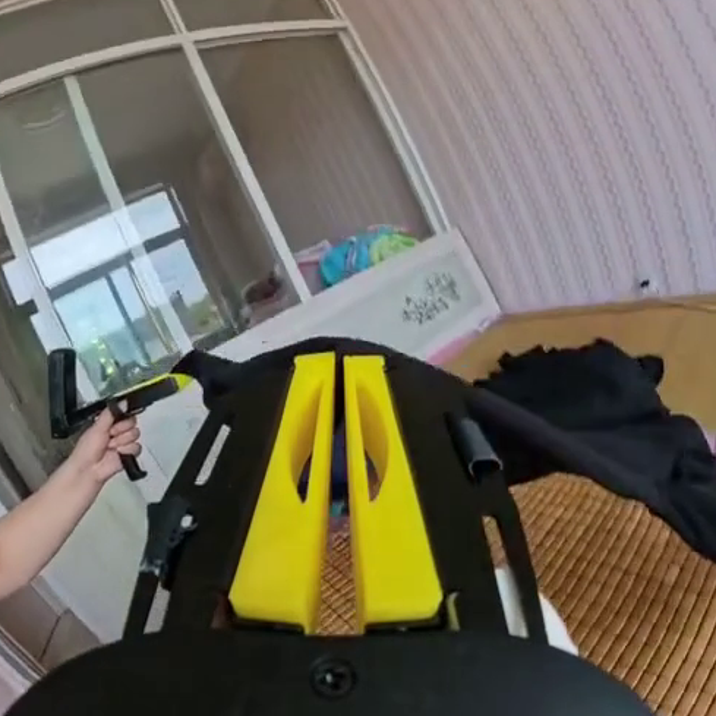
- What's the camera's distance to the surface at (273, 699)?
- 4.1 cm
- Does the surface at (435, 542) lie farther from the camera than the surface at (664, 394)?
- no
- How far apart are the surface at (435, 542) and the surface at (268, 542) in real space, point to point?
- 2.9 cm
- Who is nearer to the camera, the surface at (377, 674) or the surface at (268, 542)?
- the surface at (377, 674)
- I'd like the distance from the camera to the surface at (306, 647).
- 4.7 cm
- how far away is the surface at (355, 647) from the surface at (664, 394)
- 128.4 cm
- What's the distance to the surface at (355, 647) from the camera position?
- 4.8 cm
